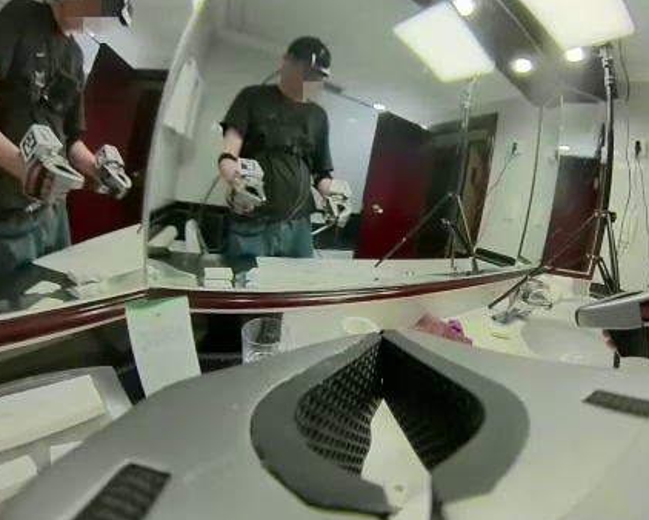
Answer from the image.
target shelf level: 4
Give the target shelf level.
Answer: 4
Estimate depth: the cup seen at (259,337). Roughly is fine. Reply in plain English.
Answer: The cup seen at (259,337) lies at roughly 41 cm from the camera.
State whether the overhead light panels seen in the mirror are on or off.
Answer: The light panels are on.
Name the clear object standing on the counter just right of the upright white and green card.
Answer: a drinking glass
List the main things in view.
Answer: mirror, person's reflection, light stand, drinking glass, card, sink, cloth, gripper
